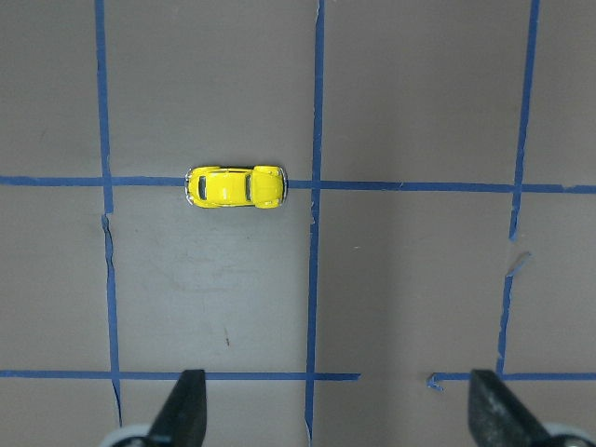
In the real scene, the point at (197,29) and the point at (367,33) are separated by 18.9 cm, point to point.
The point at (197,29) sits 47.8 cm from the camera.
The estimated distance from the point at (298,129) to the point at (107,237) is 25.6 cm.
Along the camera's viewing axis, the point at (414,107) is 49.9 cm out.
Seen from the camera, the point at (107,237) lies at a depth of 50.7 cm.
